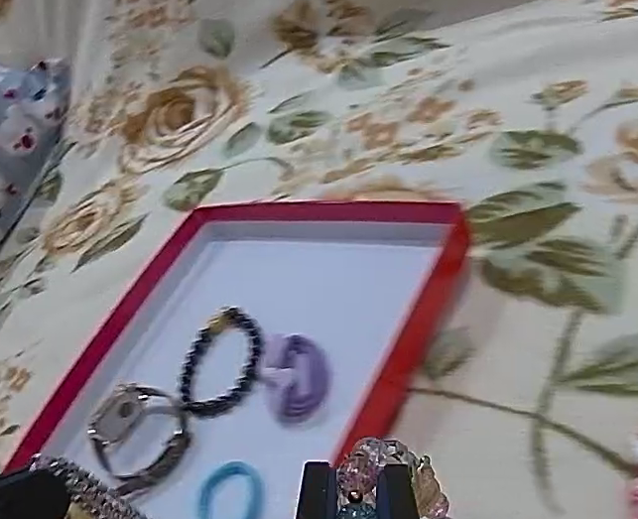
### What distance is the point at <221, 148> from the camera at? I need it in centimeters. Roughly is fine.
Estimated at 60 centimeters.

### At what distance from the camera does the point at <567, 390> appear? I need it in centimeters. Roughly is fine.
It's about 24 centimeters away.

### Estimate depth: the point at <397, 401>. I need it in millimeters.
267 millimeters from the camera.

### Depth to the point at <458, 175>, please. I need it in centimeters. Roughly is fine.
Roughly 39 centimeters from the viewpoint.

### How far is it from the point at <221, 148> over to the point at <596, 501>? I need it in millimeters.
About 491 millimeters.

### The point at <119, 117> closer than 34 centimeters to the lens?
no

